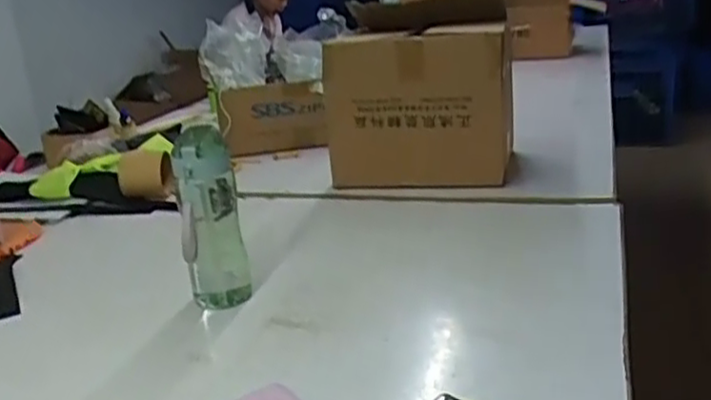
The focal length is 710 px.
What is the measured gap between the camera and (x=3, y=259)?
3.387ft

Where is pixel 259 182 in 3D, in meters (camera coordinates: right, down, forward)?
(-0.189, -0.035, 1.403)

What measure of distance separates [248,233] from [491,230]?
0.431 m

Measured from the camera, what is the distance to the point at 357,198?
45.91 inches

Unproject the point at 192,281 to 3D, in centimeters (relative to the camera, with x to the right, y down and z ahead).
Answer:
(-19.0, 9.5, 83.2)

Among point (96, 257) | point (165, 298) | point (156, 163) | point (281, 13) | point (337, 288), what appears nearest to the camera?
point (165, 298)

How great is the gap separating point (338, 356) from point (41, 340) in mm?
371

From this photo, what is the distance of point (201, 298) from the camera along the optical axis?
0.857 m

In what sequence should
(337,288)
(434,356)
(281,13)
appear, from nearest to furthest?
(434,356)
(337,288)
(281,13)

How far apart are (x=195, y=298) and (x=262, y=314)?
8.4 cm

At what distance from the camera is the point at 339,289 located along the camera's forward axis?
1.064 m

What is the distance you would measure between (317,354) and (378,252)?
1.265 feet

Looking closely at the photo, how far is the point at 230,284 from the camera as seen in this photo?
0.859 m

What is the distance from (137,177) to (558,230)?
26.83 inches

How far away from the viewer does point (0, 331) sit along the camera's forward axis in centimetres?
84.5

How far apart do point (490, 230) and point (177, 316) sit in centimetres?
49.2

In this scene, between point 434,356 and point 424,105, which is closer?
point 434,356

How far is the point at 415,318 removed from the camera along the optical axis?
30.14 inches

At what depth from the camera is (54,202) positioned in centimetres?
120.3

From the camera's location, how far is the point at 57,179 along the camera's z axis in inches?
47.41

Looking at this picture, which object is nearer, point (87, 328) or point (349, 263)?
point (87, 328)

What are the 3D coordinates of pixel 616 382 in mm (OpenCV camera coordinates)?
(492, 345, 1344)

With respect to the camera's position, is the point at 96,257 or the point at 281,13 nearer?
the point at 96,257
